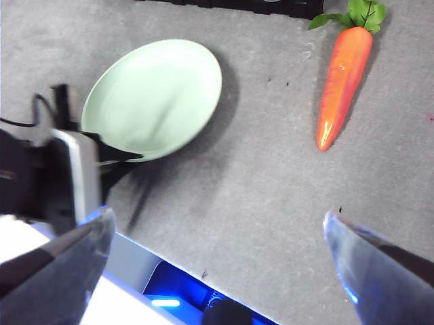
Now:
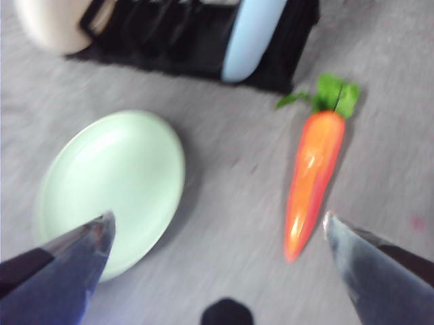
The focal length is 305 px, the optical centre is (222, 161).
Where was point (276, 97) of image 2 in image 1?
[307, 21]
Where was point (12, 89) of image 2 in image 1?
[49, 25]
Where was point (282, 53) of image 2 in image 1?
out of view
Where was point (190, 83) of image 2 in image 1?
[225, 13]
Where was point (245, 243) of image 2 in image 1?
[280, 144]
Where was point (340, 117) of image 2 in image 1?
[368, 31]
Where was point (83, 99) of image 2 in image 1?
[121, 31]
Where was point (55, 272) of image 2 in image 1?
on the gripper
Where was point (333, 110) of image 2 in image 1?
[362, 25]
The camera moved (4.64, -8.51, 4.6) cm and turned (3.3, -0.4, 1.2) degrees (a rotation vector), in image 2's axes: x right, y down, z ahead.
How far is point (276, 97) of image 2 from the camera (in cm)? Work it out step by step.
Match in image 1: (307, 21)
Lens distortion: small
With the camera's turn undone = (307, 21) rotated by (-3.3, 0.4, -1.2) degrees = (304, 40)
Shift in y = 40 - 97 = -57 px
Pixels from centre = 40 - 161 = -121 px
Depth = (focal length · move down - pixels from centre · move ahead) / shift = (305 · (-8.51) - (-121) · 4.6) / (-57) = (-2595.55 - (-556.6)) / (-57) = -2038.95 / (-57) = 35.8 cm
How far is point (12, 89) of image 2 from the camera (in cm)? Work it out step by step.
Match in image 1: (49, 25)
Lens distortion: small
With the camera's turn undone = (49, 25) rotated by (-3.3, 0.4, -1.2) degrees = (53, 50)
Shift in x = 53 - 12 = 41 px
Pixels from centre = 53 - 222 = -169 px
Depth = (focal length · move right - pixels from centre · move ahead) / shift = (305 · 4.64 - (-169) · 4.6) / 41 = (1415.2 - (-777.4)) / 41 = 2192.6 / 41 = 53.5 cm
